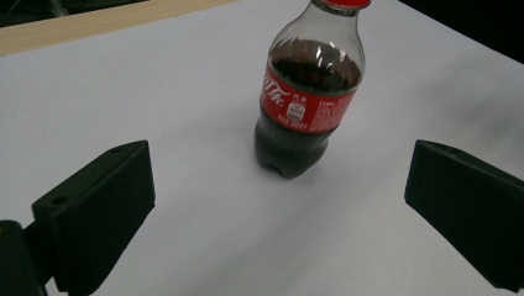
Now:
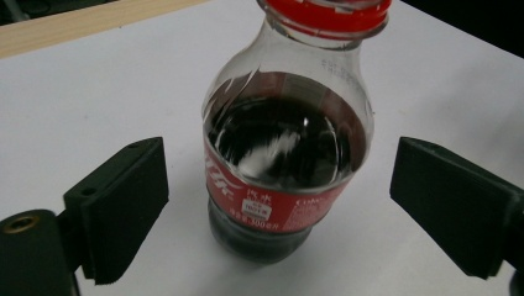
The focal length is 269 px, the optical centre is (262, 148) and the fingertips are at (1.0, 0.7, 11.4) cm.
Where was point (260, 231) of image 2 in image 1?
[295, 131]
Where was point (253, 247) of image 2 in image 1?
[288, 152]
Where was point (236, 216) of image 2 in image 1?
[282, 120]
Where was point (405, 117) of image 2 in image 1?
[400, 95]
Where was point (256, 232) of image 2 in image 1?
[292, 133]
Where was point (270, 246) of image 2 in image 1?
[299, 149]
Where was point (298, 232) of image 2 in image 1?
[317, 137]
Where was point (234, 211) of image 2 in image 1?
[281, 116]
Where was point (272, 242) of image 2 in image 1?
[301, 145]
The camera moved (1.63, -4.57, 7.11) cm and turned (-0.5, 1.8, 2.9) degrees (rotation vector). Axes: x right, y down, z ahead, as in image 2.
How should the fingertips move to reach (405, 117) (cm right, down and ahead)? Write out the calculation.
Match in image 1: (400, 95)
Lens distortion: small
Without the rotation = (400, 95) rotated by (0.5, -1.8, -2.9) degrees = (387, 87)
Parallax in y = 87 - 117 = -30 px
Pixels from centre = 87 - 148 = -61 px
Depth = (focal length × move down - pixels from centre × move ahead) / parallax = (269 × (-4.57) - (-61) × 7.11) / (-30) = (-1229.33 - (-433.71)) / (-30) = -795.62 / (-30) = 26.5 cm
Right of the camera ≈ 14.3 cm
Down from the camera ≈ -3.0 cm
Offset = (right, down, depth) - fingertips = (14.3, -3.0, 26.5) - (1.0, 0.7, 11.4) = (13.3, -3.7, 15.1) cm
Between the fingers? no
